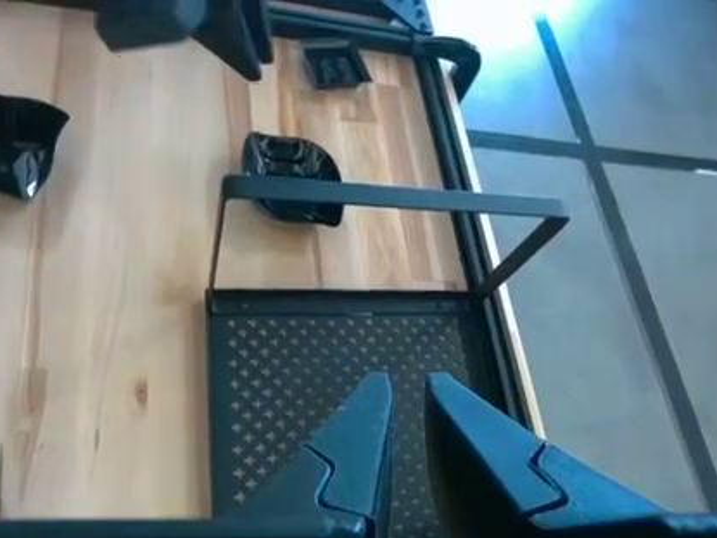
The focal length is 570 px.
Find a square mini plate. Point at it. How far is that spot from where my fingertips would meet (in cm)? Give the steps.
Where the fingertips would meet: pixel (422, 405), depth ≈ 10.9 cm
Square mini plate: pixel (337, 70), depth ≈ 57.1 cm
Ahead = object depth − fingertip depth = 57.1 − 10.9 = 46.2 cm
Right of the fingertips ≈ -4.1 cm
Down from the fingertips ≈ -26.1 cm
Straight-line distance = √(ahead² + right² + down²) = √(46.2² + (-4.1)² + (-26.1)²) = 53.2 cm
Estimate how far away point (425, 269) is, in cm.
51.0
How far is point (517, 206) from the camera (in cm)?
36.3
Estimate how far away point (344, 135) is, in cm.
54.7
